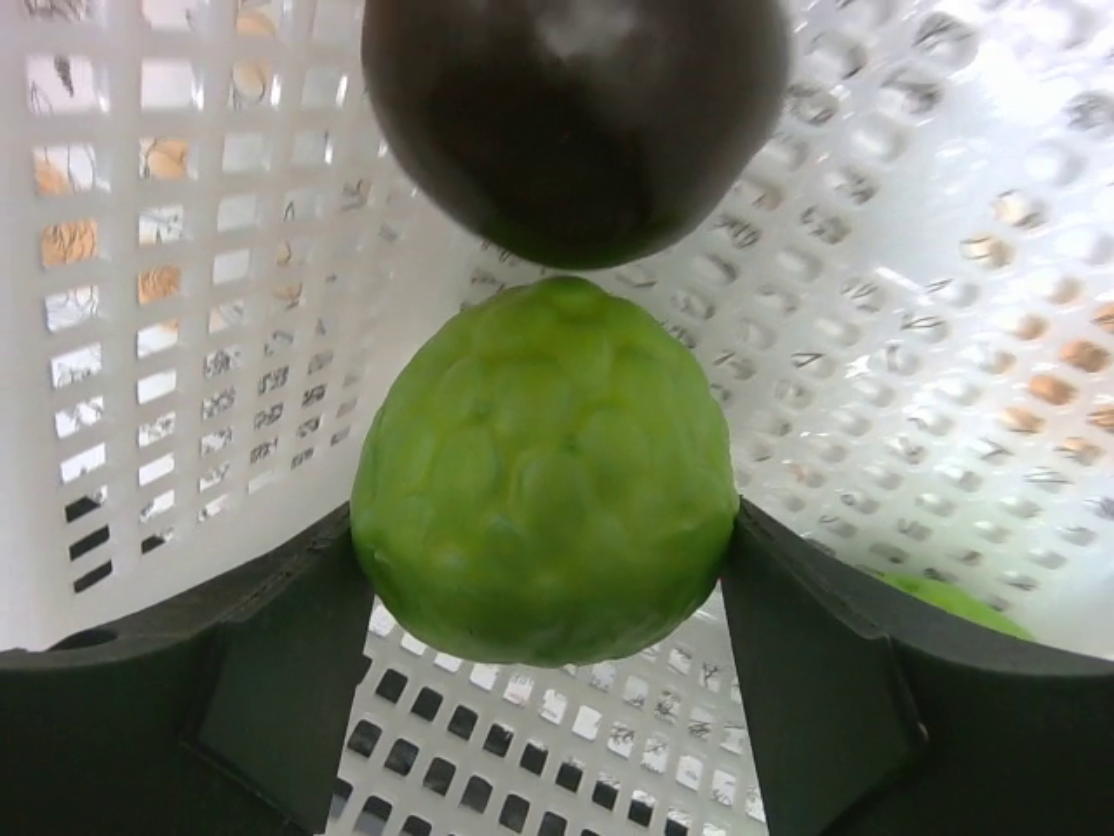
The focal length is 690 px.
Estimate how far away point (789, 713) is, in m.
0.101
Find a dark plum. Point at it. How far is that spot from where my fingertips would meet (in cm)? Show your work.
Where the fingertips would meet: at (551, 513), depth ≈ 14.9 cm
Dark plum: at (575, 103), depth ≈ 8.8 cm
Ahead = object depth - fingertip depth = 8.8 - 14.9 = -6.1 cm
Right of the fingertips ≈ 0.4 cm
Down from the fingertips ≈ -6.1 cm
Distance = √(ahead² + right² + down²) = √((-6.1)² + 0.4² + (-6.1)²) = 8.6 cm
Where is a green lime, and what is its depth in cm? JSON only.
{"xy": [543, 472], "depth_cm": 10.6}
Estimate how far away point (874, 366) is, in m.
0.160
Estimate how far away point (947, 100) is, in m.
0.130
